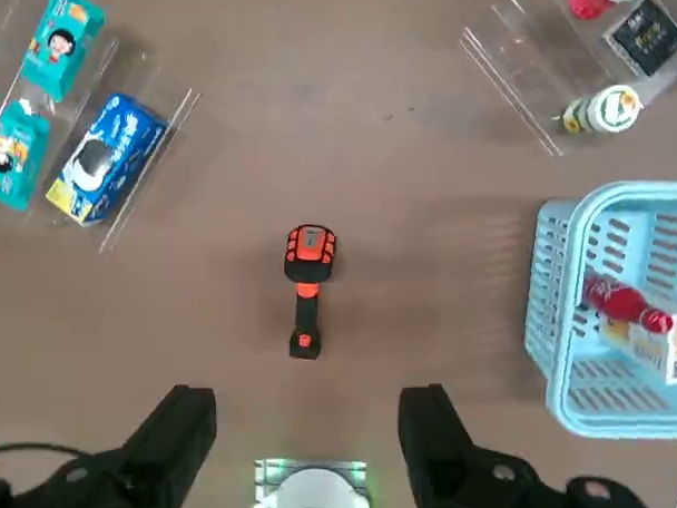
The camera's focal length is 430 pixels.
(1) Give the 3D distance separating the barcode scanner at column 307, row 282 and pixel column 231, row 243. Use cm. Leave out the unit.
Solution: 15.8
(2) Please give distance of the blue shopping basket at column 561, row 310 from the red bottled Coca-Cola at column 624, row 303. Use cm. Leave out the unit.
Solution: 10.4
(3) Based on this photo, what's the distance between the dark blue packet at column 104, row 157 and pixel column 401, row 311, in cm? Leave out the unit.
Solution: 48.7
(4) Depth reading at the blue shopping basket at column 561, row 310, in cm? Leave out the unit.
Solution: 52.1
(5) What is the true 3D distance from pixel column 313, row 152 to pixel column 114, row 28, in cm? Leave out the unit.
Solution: 33.4
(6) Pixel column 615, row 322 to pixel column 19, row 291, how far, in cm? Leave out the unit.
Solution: 95.2
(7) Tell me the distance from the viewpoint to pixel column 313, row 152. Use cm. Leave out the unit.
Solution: 65.0
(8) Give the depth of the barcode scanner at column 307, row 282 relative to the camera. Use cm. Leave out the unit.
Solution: 60.5
